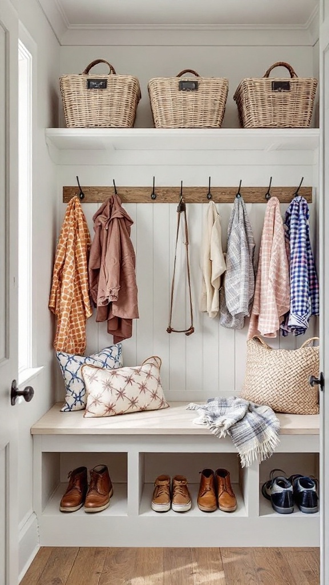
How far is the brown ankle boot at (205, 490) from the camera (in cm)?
257.8
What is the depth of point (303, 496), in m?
2.553
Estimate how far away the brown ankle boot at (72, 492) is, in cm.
260.5
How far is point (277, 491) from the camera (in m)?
2.531
